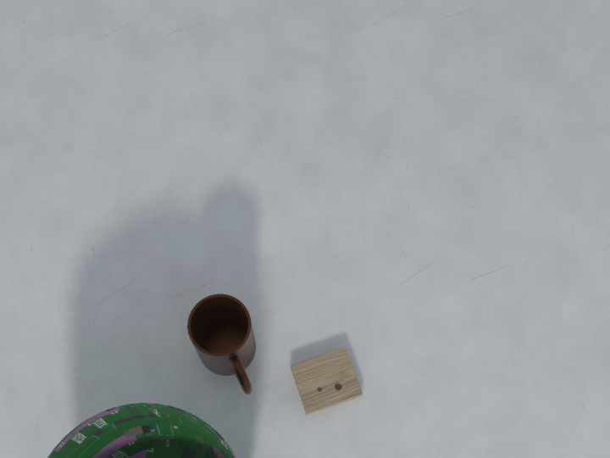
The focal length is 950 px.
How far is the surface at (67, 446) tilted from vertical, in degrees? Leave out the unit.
2
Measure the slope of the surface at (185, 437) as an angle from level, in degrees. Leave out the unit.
79
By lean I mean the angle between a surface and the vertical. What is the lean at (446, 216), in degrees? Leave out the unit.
90
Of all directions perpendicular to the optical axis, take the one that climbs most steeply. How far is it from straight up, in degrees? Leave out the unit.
71
